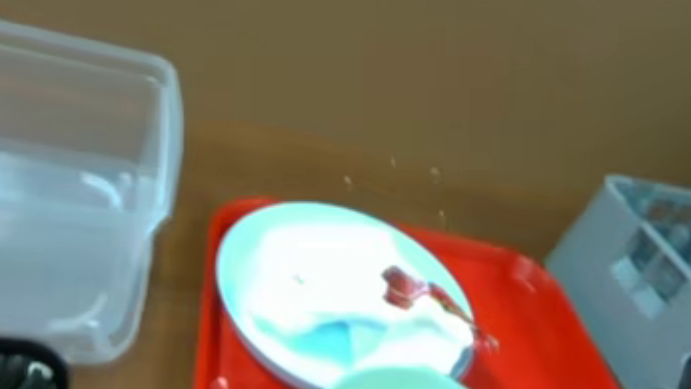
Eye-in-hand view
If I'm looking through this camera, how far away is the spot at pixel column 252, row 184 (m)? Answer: 0.553 m
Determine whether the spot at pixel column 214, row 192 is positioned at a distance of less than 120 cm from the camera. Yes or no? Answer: yes
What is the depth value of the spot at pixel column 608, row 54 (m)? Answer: 0.652 m
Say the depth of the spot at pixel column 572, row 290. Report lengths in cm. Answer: 56.4 cm
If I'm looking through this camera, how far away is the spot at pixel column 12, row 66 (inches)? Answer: 17.0 in
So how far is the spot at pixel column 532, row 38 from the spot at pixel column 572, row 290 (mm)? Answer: 245 mm
